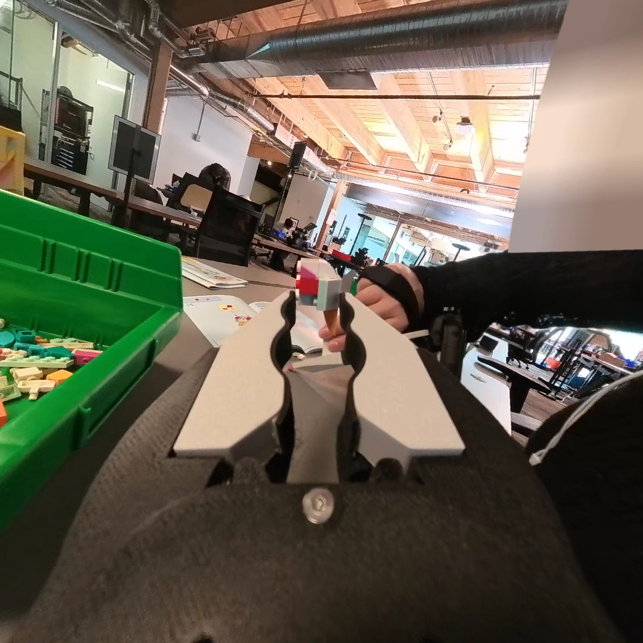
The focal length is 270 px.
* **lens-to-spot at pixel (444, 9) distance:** 2.00 m
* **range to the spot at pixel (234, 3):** 2.90 m
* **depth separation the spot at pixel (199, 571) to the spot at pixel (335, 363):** 0.25 m
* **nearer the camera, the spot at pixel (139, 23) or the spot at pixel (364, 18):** the spot at pixel (364, 18)
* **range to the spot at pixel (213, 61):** 3.70 m
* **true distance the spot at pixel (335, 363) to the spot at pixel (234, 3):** 4.43 m
